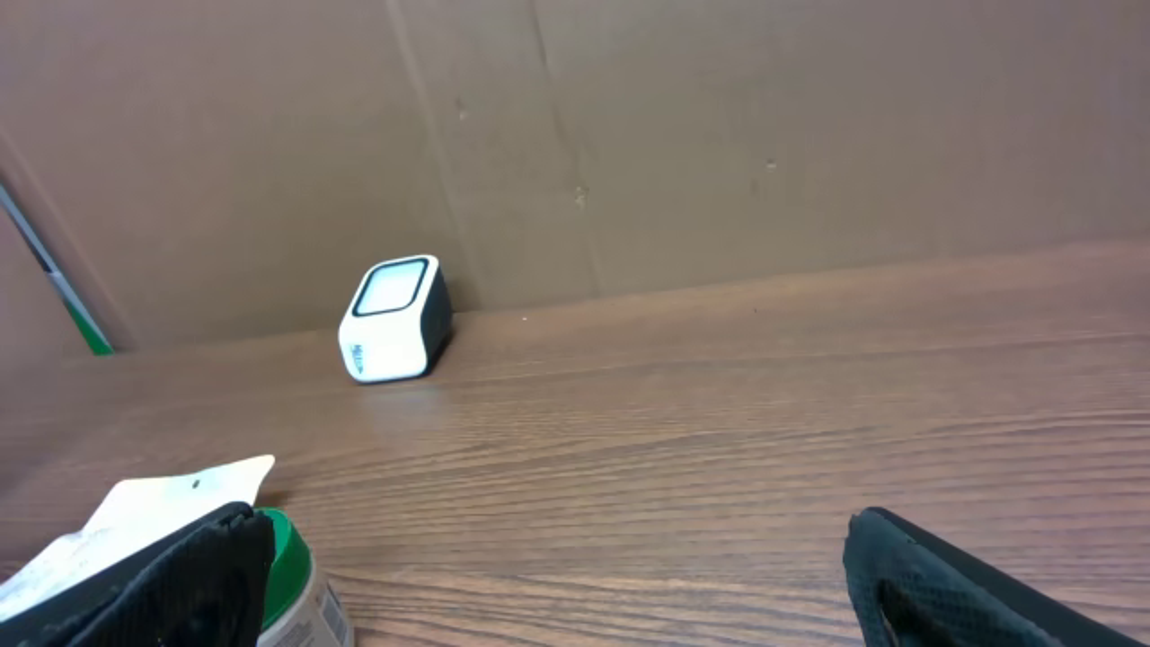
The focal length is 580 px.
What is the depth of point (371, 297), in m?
0.604
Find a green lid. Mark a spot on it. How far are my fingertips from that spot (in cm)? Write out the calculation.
Where the fingertips would meet: at (568, 535), depth ~ 9.5 cm
Green lid: at (290, 574), depth ~ 26.2 cm
Ahead = object depth - fingertip depth = 26.2 - 9.5 = 16.7 cm
Right of the fingertips ~ -12.7 cm
Down from the fingertips ~ 8.0 cm
Distance = sqrt(ahead**2 + right**2 + down**2) = sqrt(16.7**2 + (-12.7)**2 + 8.0**2) = 22.5 cm
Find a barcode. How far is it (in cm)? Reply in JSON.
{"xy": [333, 617], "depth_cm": 28.9}
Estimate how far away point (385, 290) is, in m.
0.606
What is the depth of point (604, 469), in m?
0.394
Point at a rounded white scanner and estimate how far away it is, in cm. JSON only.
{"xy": [398, 320], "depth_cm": 56.5}
